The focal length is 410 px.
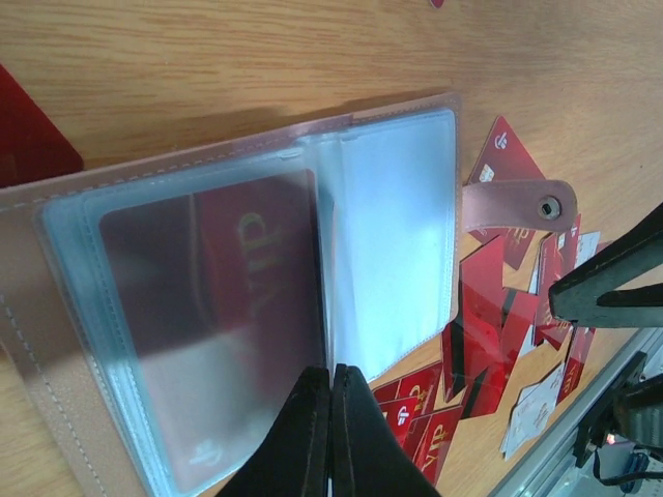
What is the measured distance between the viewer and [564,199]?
0.152 m

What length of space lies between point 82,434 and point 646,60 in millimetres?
381

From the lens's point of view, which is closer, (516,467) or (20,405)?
(20,405)

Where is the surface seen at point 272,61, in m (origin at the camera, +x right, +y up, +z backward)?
(-0.015, 0.050, -0.109)

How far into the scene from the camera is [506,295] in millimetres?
239

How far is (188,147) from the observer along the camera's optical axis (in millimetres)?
101

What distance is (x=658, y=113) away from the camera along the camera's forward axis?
33.1 centimetres

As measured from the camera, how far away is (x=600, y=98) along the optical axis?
0.819 feet

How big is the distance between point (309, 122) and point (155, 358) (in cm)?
7.6

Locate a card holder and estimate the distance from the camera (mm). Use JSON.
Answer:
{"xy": [250, 291], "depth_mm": 110}

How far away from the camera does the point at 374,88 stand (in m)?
0.134

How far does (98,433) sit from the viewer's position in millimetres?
98

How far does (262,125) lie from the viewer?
0.368 feet

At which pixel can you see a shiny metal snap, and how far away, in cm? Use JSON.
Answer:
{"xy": [549, 207], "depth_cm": 15.8}

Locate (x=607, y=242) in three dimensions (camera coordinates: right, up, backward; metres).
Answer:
(0.234, 0.002, -0.337)

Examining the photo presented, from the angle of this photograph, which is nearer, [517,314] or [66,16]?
[66,16]

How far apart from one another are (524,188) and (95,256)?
0.492ft

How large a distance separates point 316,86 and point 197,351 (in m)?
0.082

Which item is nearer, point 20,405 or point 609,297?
point 20,405
